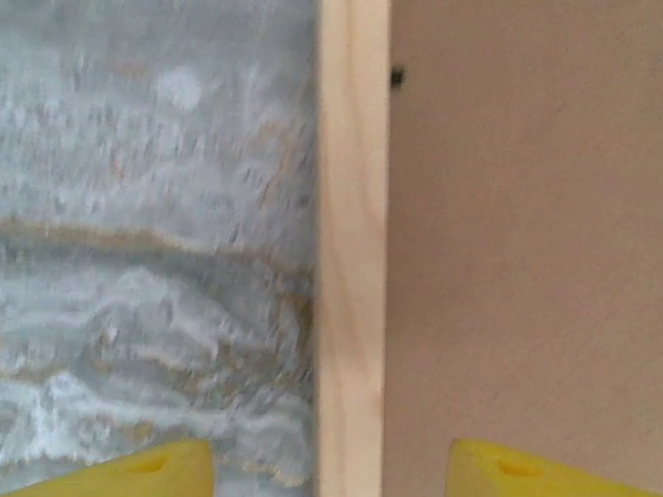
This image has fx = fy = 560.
Q1. So how far away from us is the spot at pixel 3,34 in this picture? Tell me briefly.
A1. The spot at pixel 3,34 sits about 0.127 m away.

Q2. ok so the spot at pixel 74,40 and the spot at pixel 620,238, which one is further away from the camera in this shot
Tell me briefly.
A2. The spot at pixel 620,238, it's more distant.

Q3. Distance of the spot at pixel 151,275 from the lens? Tell me briefly.
A3. 0.135 m, roughly.

